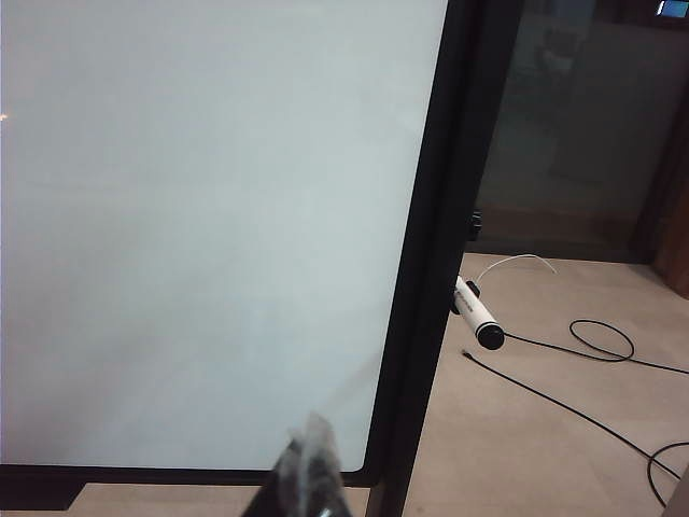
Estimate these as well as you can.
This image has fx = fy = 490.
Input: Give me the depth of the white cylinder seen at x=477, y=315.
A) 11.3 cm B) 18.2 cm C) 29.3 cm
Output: C
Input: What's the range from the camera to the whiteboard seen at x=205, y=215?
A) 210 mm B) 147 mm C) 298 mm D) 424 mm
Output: C
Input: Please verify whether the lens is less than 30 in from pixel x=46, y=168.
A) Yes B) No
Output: A
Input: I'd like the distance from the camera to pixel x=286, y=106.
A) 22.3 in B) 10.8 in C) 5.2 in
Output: B
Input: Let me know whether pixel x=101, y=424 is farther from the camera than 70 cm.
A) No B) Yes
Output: A
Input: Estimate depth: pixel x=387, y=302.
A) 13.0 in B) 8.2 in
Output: A
